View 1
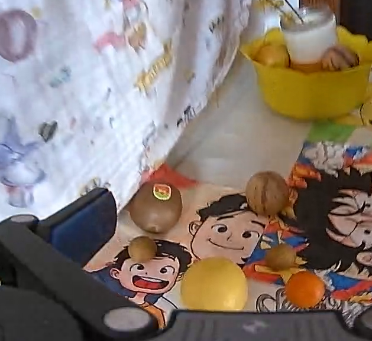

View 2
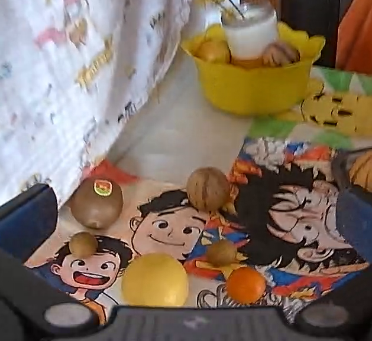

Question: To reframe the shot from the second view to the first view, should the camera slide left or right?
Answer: left

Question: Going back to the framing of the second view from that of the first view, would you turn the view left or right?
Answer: right

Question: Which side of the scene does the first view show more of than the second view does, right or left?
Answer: left

